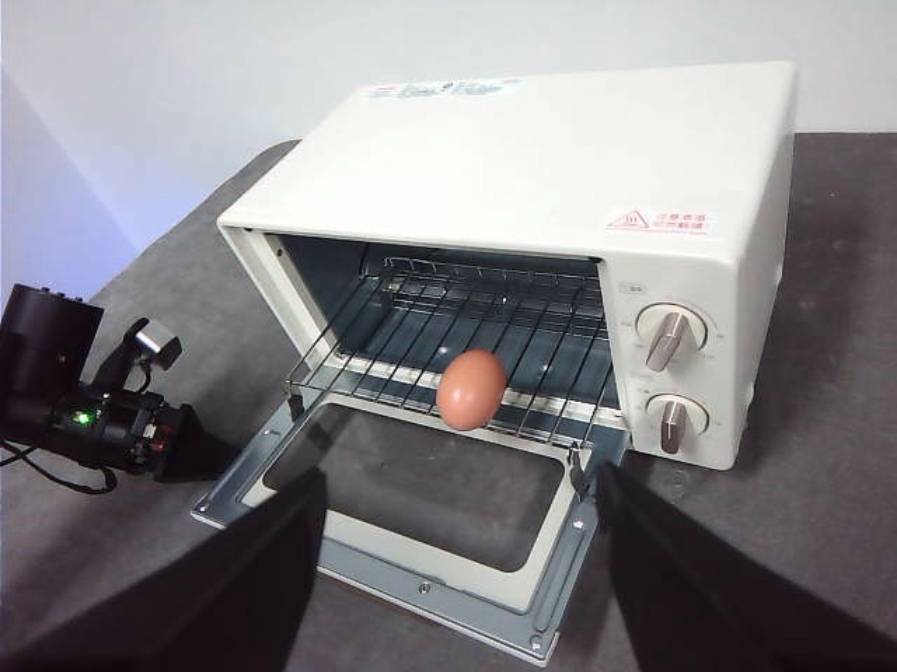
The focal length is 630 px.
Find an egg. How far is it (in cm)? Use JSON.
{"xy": [473, 388], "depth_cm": 41.9}
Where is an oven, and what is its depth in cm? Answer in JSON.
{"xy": [561, 156], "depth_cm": 39.6}
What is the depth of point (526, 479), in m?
0.477
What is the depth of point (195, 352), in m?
0.707
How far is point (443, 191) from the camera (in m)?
0.402
